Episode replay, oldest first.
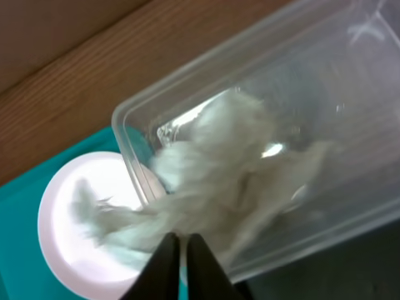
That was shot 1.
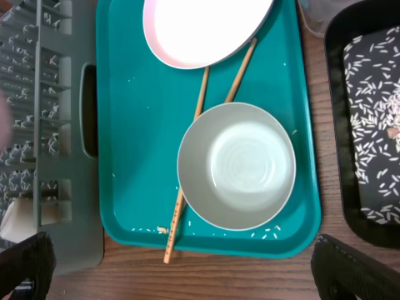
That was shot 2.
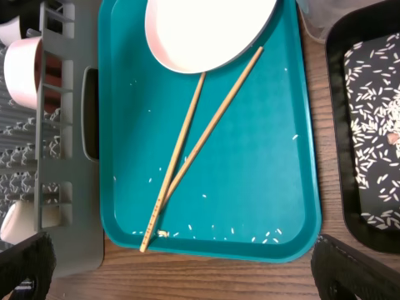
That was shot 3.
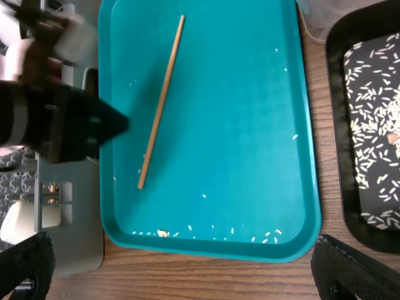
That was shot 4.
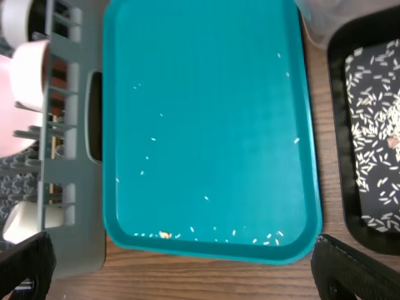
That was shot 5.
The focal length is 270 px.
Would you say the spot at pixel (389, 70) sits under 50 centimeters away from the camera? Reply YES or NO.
YES.

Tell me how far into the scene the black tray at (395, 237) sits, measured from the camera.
About 22.9 centimeters.

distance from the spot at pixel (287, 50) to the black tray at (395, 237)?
About 20.0 centimeters.

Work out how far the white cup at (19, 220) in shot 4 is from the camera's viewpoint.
About 34.8 centimeters.

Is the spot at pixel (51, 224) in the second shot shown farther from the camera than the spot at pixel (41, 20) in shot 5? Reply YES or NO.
NO.

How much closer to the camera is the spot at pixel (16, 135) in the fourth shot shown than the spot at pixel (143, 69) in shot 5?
19.4 centimeters.

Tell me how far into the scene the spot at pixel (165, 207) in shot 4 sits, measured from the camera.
About 35.1 centimeters.

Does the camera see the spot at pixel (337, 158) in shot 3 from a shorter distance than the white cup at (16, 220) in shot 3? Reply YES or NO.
YES.

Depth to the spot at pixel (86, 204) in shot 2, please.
About 39.2 centimeters.

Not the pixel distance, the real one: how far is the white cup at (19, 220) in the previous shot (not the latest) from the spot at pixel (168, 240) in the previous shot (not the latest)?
About 20.5 centimeters.

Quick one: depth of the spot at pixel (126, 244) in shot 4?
About 36.3 centimeters.

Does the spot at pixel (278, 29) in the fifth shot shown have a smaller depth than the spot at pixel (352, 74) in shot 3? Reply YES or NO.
NO.

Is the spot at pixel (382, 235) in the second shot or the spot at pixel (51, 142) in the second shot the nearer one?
The spot at pixel (382, 235) in the second shot.

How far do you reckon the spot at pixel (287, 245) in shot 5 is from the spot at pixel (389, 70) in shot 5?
About 18.4 centimeters.

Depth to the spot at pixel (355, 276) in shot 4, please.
About 7.5 centimeters.

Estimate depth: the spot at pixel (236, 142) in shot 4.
About 30.7 centimeters.

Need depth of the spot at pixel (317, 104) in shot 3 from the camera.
About 26.8 centimeters.

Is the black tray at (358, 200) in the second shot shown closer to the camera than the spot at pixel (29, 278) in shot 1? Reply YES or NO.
YES.

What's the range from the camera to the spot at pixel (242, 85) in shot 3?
About 30.8 centimeters.

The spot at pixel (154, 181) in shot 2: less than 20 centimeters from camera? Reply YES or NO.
NO.

